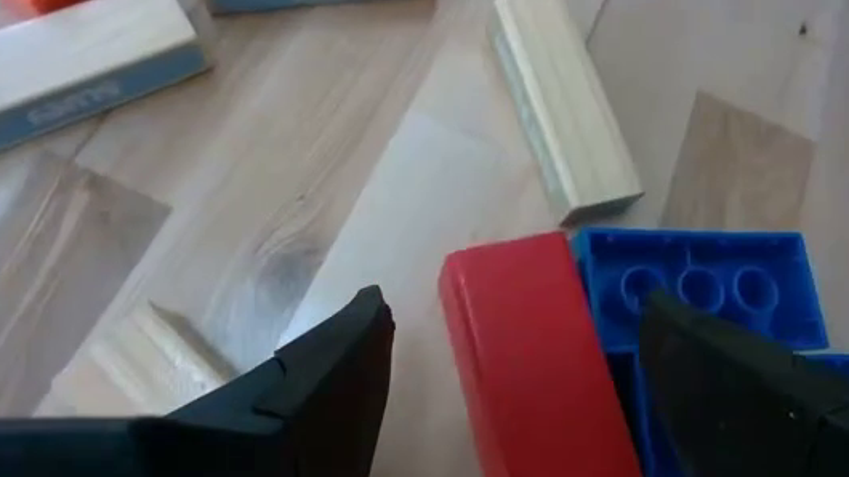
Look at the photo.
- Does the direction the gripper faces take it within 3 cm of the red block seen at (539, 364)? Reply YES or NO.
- YES
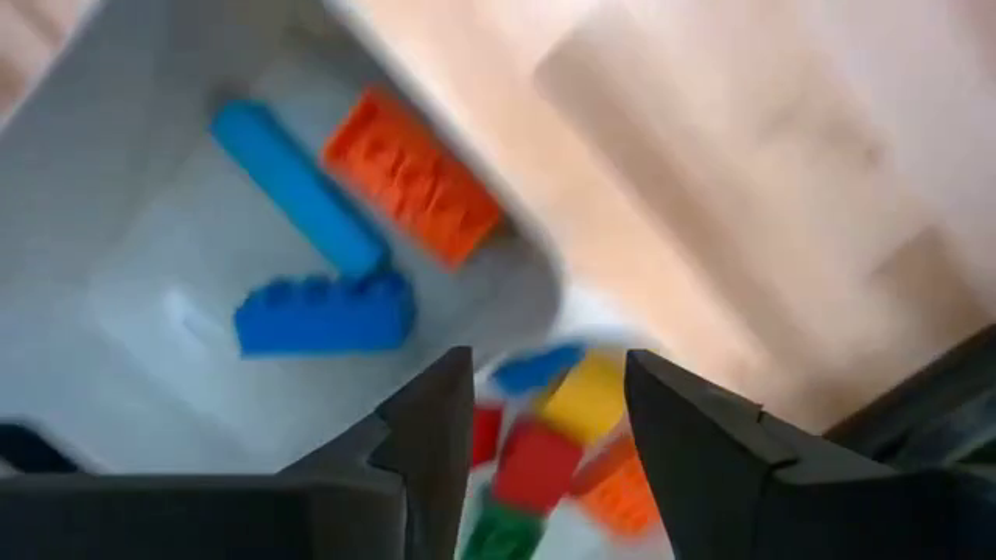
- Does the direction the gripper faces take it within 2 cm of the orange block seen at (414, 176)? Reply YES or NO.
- NO
